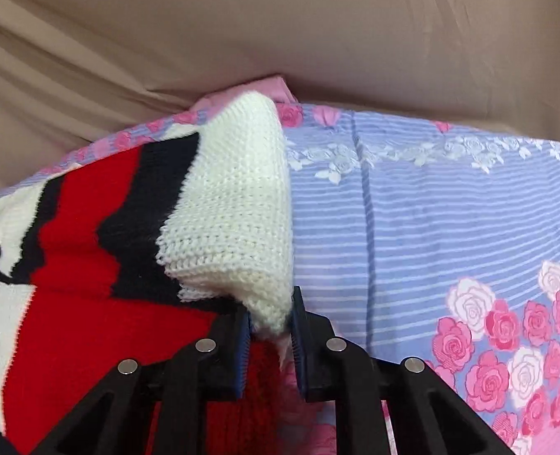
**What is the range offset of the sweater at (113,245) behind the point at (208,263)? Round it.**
The gap is 3 cm.

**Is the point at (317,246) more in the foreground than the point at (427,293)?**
Nope.

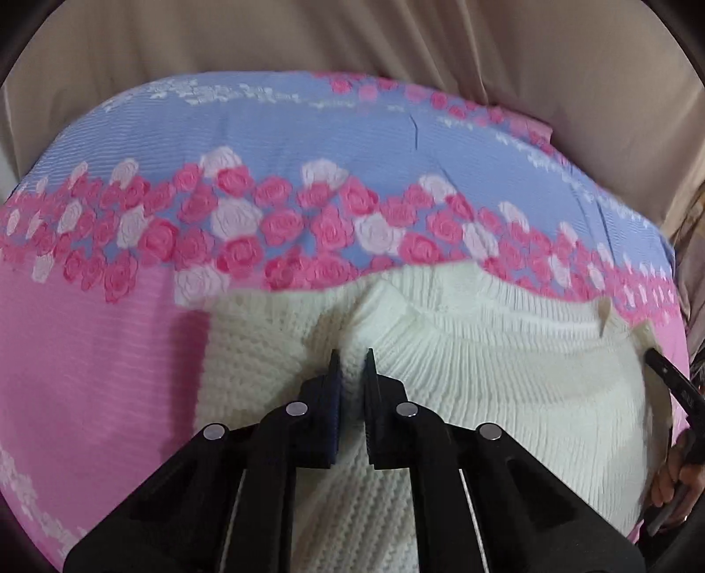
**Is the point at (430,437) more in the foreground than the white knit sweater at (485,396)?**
Yep.

